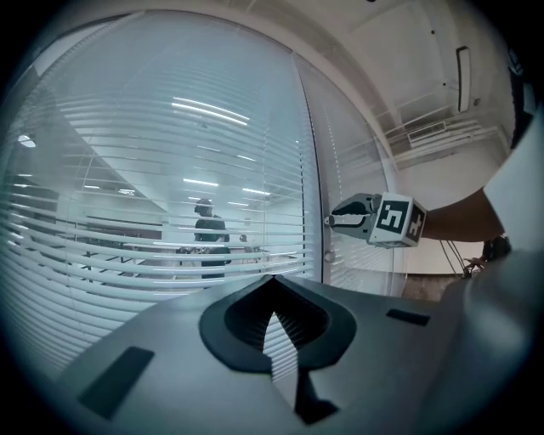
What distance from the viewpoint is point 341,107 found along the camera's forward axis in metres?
0.627

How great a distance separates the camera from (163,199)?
0.161 m

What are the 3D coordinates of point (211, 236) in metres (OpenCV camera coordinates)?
(-0.101, 0.034, 0.199)

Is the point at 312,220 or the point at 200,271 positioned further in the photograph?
the point at 312,220

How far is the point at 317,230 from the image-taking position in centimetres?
31.8

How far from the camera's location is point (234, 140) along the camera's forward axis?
9.18 inches

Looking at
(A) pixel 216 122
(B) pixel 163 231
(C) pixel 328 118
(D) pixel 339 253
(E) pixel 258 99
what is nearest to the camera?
(B) pixel 163 231

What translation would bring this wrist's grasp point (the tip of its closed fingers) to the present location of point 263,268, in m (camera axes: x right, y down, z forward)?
(-0.026, 0.049, 0.127)

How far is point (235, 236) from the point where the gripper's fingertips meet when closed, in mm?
133

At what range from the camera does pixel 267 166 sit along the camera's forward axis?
26.8 cm

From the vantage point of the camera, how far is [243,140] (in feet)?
0.802

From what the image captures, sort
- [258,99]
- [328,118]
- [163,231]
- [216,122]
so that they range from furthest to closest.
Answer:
[328,118] > [258,99] > [216,122] > [163,231]

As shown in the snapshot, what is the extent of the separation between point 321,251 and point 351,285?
23.0 centimetres

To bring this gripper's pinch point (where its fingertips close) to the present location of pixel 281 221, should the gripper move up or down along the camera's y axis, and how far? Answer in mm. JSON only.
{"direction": "up", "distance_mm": 43}

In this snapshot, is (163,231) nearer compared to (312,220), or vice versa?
(163,231)

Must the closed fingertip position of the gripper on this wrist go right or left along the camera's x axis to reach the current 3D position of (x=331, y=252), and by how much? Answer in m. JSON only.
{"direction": "right", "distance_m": 0.149}

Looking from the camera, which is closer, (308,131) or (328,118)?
(308,131)

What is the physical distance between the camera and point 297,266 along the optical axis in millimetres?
276

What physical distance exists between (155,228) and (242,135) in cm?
23.9

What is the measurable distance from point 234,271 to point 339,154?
1.808 ft

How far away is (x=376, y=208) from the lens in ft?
0.677

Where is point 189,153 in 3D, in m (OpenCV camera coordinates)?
(-0.142, -0.109, 0.186)

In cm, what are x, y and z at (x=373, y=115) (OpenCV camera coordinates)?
(152.5, -151.6, 132.7)

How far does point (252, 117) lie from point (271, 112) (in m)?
0.073

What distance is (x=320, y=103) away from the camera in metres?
0.471

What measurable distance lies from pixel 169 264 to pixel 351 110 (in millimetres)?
1333

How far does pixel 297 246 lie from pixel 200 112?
1.165ft
